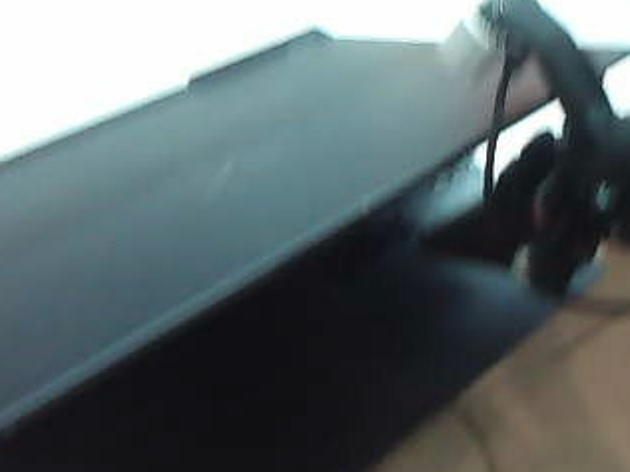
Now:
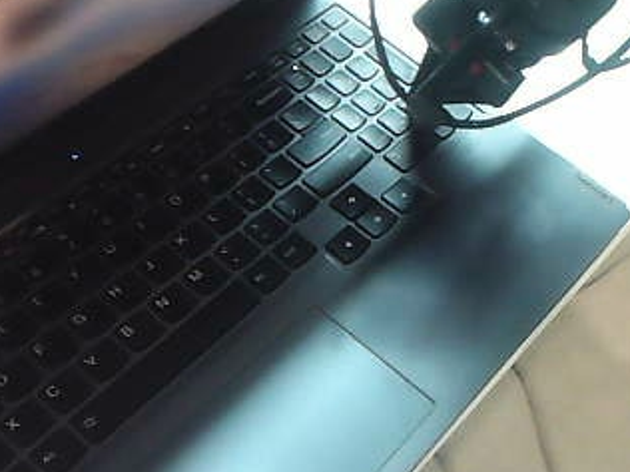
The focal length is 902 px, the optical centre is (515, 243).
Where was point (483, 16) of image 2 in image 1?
moved
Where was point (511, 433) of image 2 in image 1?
out of view
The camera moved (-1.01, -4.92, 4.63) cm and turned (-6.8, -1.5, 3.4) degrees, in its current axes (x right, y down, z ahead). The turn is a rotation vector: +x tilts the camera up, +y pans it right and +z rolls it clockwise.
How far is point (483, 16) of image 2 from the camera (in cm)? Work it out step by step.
In image 1: it moved, so can't triangulate
Estimated depth ≈ 40.0 cm
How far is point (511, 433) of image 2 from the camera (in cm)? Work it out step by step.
In image 1: out of view, so can't triangulate
Estimated depth ≈ 123.4 cm
